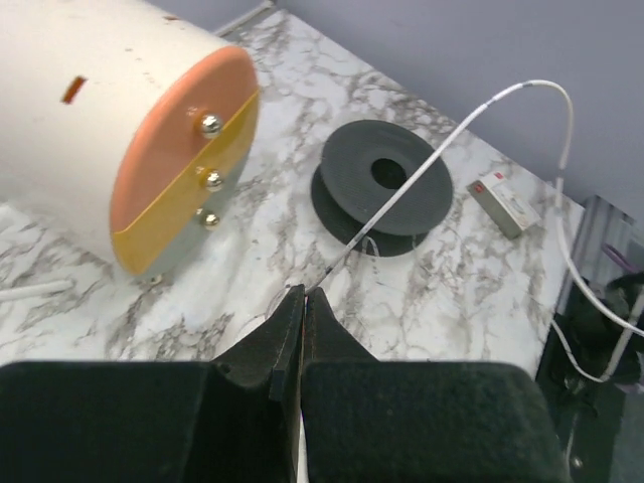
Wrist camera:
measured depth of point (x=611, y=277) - 26.1 inches
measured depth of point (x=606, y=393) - 21.7 inches
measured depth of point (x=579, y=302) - 24.5 inches
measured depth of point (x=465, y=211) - 25.7 inches
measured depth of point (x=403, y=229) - 20.3 inches
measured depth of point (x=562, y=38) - 23.8 inches
